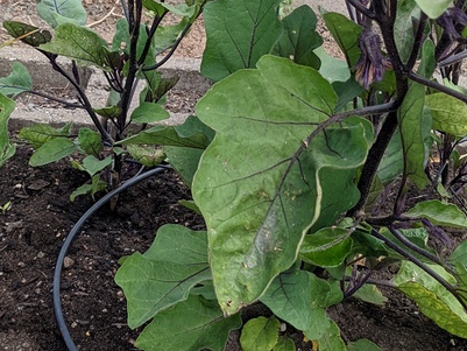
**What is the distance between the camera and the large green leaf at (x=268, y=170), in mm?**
1033

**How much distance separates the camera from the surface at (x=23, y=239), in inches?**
57.3

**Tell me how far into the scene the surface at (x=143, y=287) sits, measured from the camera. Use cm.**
114.6

